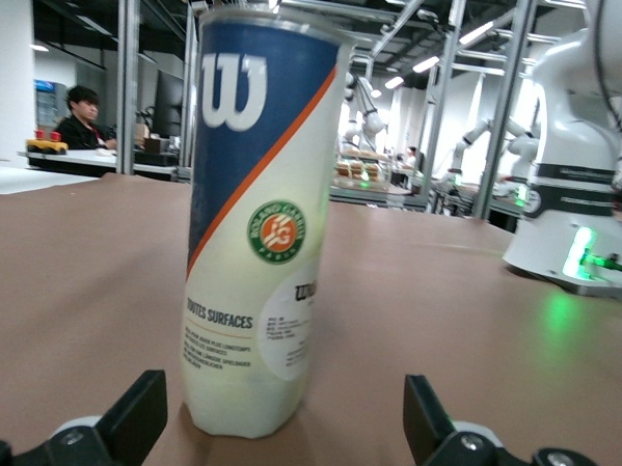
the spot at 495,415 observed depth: 26.8 cm
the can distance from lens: 18.4 cm
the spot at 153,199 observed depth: 93.5 cm
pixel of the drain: not visible
